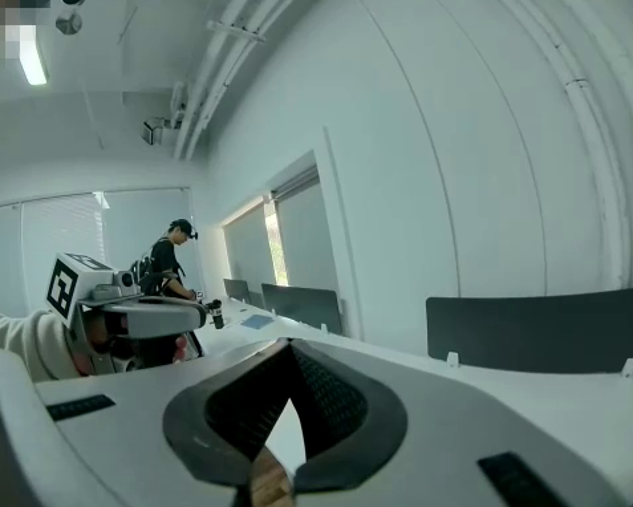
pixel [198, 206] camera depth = 2.39 m.
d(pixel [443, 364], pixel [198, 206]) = 2.90 m.
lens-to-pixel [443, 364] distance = 0.63 m.
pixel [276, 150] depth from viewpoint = 1.29 m.
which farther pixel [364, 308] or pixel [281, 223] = Pixel [281, 223].
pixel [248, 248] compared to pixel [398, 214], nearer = Pixel [398, 214].
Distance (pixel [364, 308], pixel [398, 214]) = 0.49 m.
